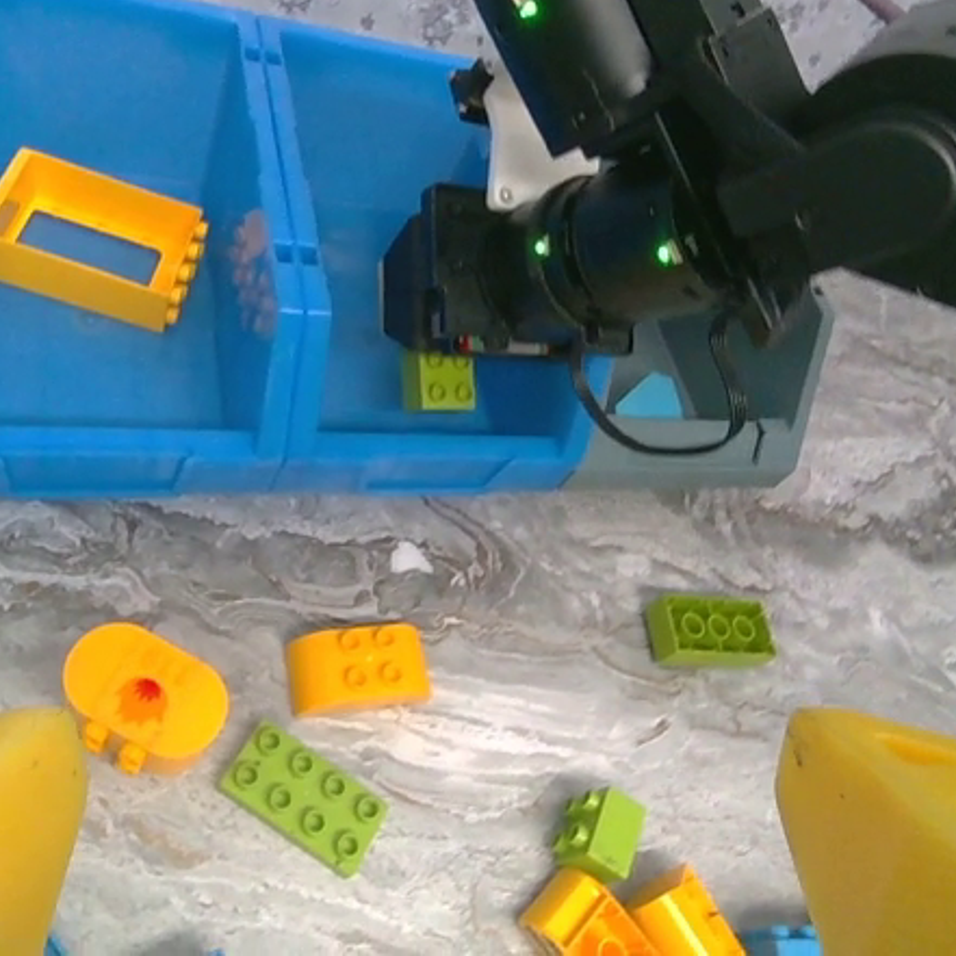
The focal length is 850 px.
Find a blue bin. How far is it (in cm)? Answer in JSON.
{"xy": [256, 447], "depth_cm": 36.1}
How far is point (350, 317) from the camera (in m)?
0.49
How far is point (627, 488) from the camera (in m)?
0.47
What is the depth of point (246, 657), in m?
0.37
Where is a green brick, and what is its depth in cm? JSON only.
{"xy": [302, 794], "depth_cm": 33.9}
